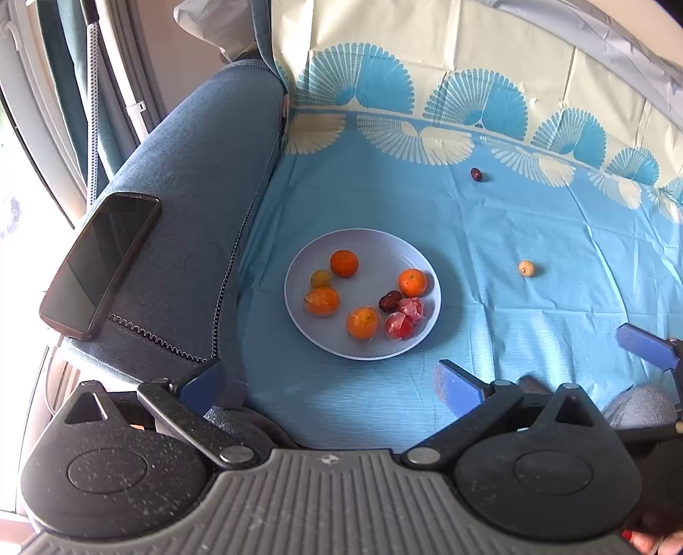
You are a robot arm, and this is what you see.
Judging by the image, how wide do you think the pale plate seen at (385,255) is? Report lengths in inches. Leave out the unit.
7.7
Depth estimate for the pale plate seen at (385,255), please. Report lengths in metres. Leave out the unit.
0.440
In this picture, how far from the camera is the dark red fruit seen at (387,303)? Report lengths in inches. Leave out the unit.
15.2
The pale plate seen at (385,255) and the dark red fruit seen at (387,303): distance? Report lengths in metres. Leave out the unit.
0.083
